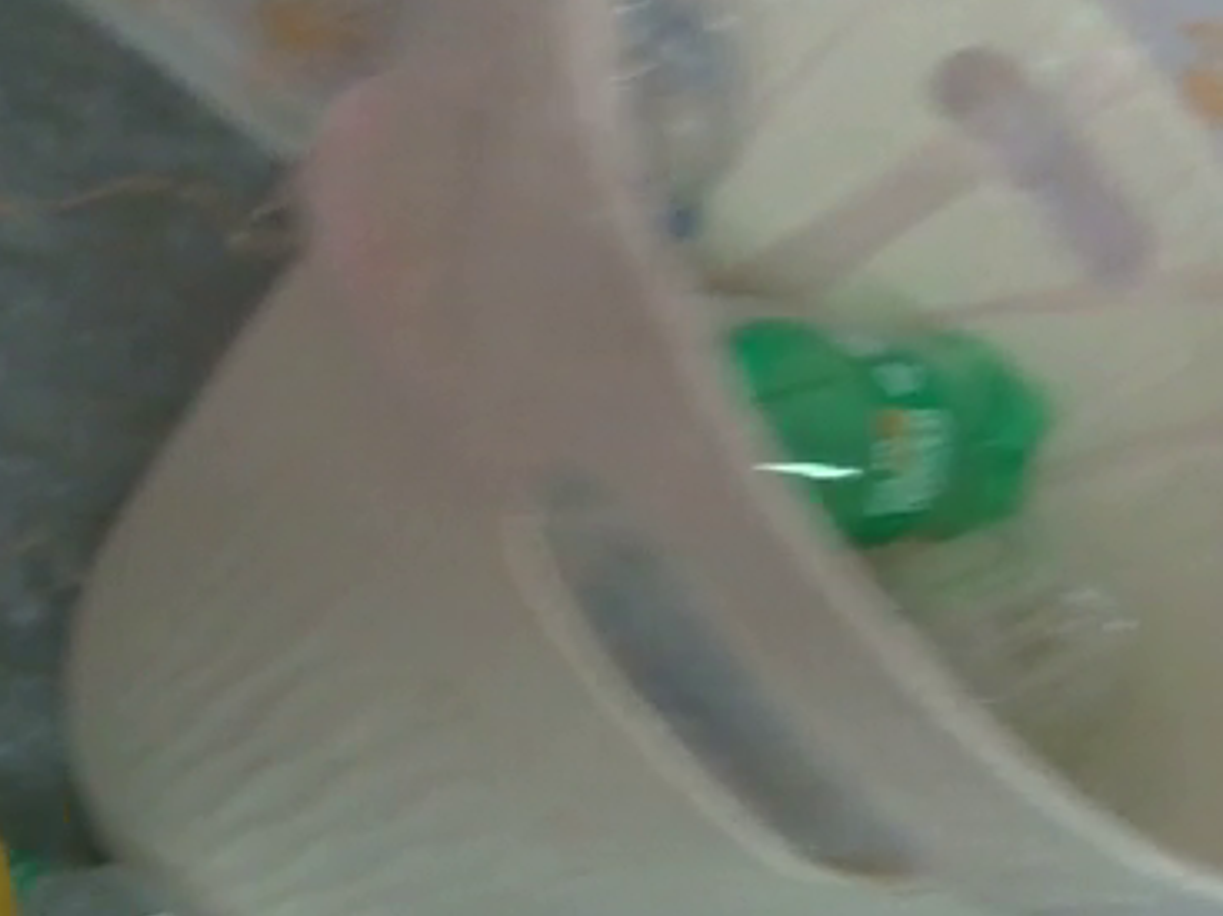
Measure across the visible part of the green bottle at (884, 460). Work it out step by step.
Physical size ≈ 5.3 cm
Endpoints: (877, 546), (894, 340)
Size in the image = √((894 − 877)² + (546 − 340)²) = 207 px
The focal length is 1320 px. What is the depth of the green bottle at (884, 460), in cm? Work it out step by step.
Depth = focal length × physical size ÷ size in the image = 1320 × 5.3 ÷ 207 = 33.8 cm
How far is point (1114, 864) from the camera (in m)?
0.191
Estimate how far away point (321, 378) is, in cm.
26.1
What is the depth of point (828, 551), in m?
0.180
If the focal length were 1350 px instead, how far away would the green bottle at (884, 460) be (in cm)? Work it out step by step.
Depth = focal length × physical size ÷ size in the image = 1350 × 5.3 ÷ 207 = 34.6 cm
